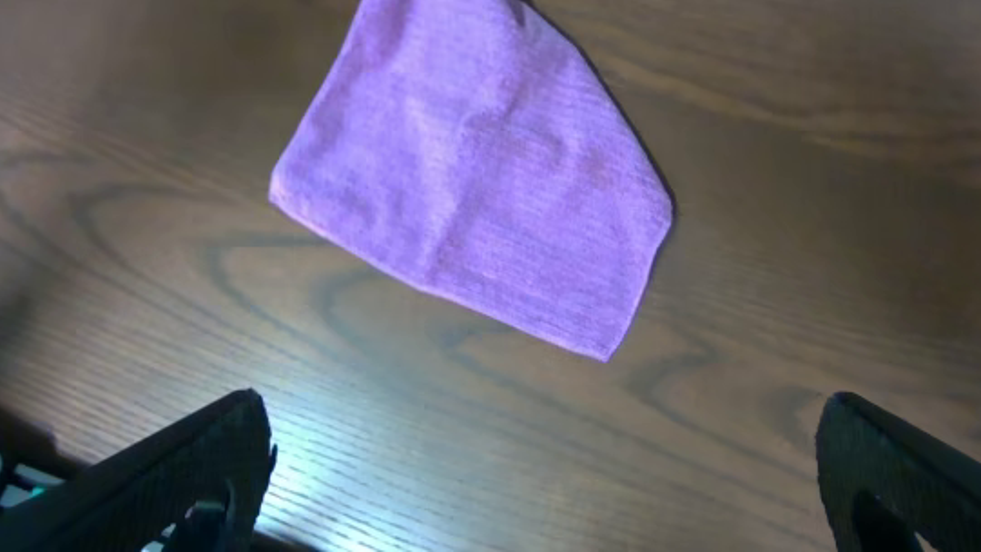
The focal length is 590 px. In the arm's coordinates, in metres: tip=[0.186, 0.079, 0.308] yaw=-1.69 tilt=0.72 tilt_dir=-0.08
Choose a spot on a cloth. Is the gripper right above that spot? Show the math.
Cloth: at (465, 169)
Where the gripper would land: (550, 407)
Gap right in the image ~ -0.063 m
Gap up in the image ~ 0.167 m
Image right, in the arm's axes = (cos(yaw), sin(yaw)) = (cos(-1.69), sin(-1.69)) = (-0.119, -0.993)
Image up, in the arm's axes = (-sin(yaw), cos(yaw)) = (0.993, -0.119)
Move = gap right * image right + gap up * image up = -0.063 * (-0.119, -0.993) + 0.167 * (0.993, -0.119) = (0.173, 0.043) m
Goal = tip + move = (0.186, 0.079) + (0.173, 0.043) = (0.359, 0.122) m
Distance to move = sqrt(0.173**2 + 0.043**2) = 0.178 m
Lined up (within 0.02 m)? 0.178 >= 0.02, so no
